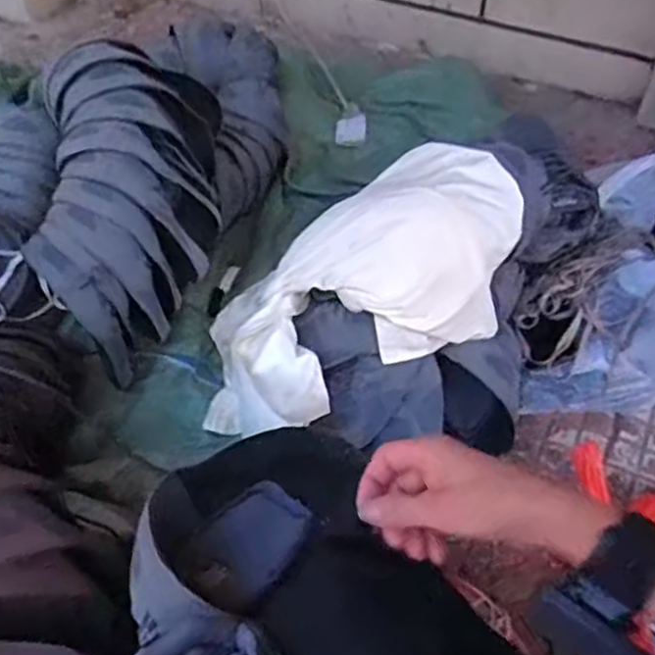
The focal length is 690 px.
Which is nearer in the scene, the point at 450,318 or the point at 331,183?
the point at 450,318

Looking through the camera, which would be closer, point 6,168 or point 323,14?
point 6,168

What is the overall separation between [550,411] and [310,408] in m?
0.354

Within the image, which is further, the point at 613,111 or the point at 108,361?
the point at 613,111

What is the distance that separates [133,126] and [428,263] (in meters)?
0.474

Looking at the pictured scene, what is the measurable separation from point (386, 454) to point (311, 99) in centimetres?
115.1

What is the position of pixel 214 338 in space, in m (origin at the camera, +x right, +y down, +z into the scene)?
(-0.179, 0.018, 1.086)

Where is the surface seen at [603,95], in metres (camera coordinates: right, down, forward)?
(0.554, -0.465, 1.395)

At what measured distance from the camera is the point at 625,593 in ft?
1.212

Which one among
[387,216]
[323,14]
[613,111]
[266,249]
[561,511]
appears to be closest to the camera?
[561,511]

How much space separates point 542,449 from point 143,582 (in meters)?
0.620

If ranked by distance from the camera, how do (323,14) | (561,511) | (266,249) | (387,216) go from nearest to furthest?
(561,511) < (387,216) < (266,249) < (323,14)

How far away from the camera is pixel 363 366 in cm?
89.4

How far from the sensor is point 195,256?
959 mm

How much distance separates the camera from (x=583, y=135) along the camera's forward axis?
1.341 metres

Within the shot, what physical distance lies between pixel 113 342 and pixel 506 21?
39.43 inches

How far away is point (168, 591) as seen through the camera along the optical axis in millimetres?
490

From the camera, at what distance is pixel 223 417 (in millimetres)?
967

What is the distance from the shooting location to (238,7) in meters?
1.692

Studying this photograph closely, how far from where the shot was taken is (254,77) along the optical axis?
1.201 meters

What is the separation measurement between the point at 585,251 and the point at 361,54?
87.6 centimetres

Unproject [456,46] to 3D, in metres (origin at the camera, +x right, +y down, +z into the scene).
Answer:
(0.276, -0.600, 1.493)

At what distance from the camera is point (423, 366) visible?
2.880 ft
